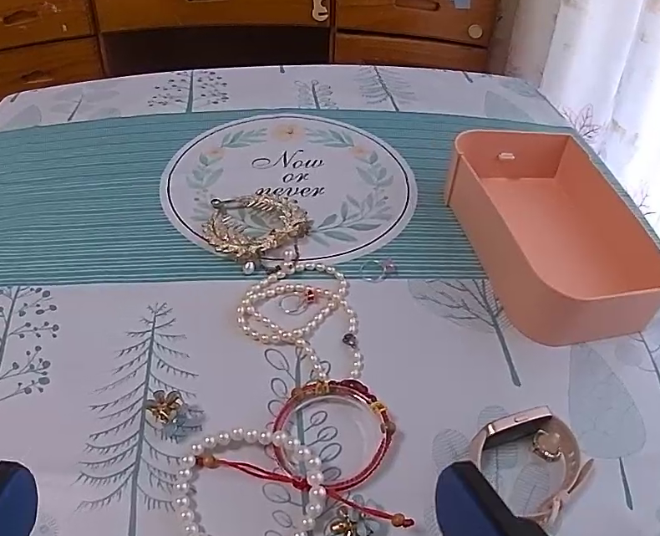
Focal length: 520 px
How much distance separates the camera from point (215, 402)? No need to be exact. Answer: 27 cm or so.
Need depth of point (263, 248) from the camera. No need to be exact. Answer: About 34 cm.
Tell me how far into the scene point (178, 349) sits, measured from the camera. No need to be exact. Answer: 29 cm from the camera.
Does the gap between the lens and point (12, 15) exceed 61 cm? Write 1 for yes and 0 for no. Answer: 1
